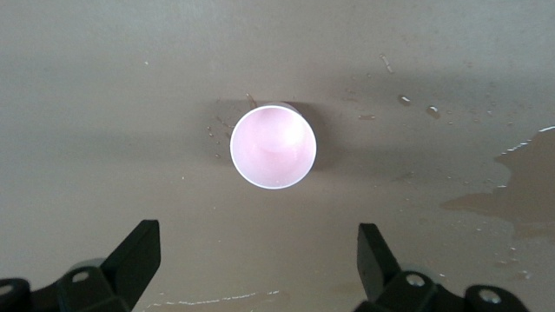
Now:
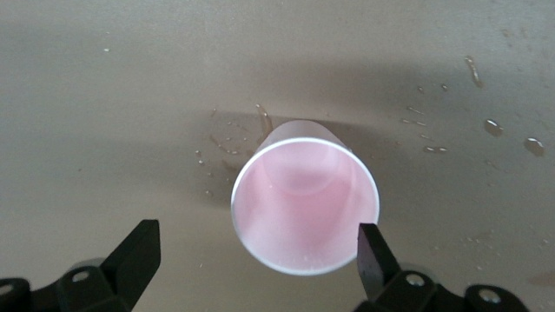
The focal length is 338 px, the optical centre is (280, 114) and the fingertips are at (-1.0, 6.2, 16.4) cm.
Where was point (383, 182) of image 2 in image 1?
[333, 141]
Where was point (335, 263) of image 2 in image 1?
[294, 182]
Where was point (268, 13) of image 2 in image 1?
[250, 33]
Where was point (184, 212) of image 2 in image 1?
[201, 170]
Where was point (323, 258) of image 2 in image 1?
[288, 180]
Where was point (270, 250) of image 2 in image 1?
[256, 177]
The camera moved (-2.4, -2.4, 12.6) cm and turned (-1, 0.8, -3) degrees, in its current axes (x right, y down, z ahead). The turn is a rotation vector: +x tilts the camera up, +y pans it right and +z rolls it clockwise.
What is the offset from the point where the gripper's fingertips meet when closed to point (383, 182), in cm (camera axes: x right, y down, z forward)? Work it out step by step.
Match in image 1: (333, 141)
Lens distortion: small
Without the rotation = (333, 141) rotated by (1, -0.8, 3) degrees = (327, 138)
Parallax in x = 327 - 383 = -56 px
Pixels from centre = 327 - 280 = 47 px
Depth = (focal length * move right - pixels from centre * move ahead) / parallax = (338 * (-2.4) - 47 * 12.6) / (-56) = (-811.2 - 592.2) / (-56) = -1403.4 / (-56) = 25.1 cm
Right of the camera = (x - centre x) * depth / focal length = (383 - 280) * 25.1 / 338 = 7.6 cm
Down from the camera = (y - centre y) * depth / focal length = (182 - 114) * 25.1 / 338 = 5.0 cm
From the fingertips = (right, down, depth) - fingertips = (7.6, 5.0, 25.1) - (-1.0, 6.2, 16.4) = (8.6, -1.2, 8.7) cm
Would closing now pinch that exact spot? no
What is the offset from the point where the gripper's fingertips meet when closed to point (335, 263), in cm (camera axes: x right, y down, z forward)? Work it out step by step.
Match in image 1: (294, 182)
Lens distortion: small
Without the rotation = (294, 182) rotated by (1, -0.8, 3) degrees = (286, 176)
Parallax in y = 176 - 263 = -87 px
Pixels from centre = 176 - 114 = 62 px
Depth = (focal length * move down - pixels from centre * move ahead) / parallax = (338 * (-2.4) - 62 * 12.6) / (-87) = (-811.2 - 781.2) / (-87) = -1592.4 / (-87) = 18.3 cm
Right of the camera = (x - centre x) * depth / focal length = (335 - 280) * 18.3 / 338 = 3.0 cm
Down from the camera = (y - centre y) * depth / focal length = (263 - 114) * 18.3 / 338 = 8.1 cm
From the fingertips = (right, down, depth) - fingertips = (3.0, 8.1, 18.3) - (-1.0, 6.2, 16.4) = (4.0, 1.9, 1.9) cm
Would closing now pinch that exact spot? no
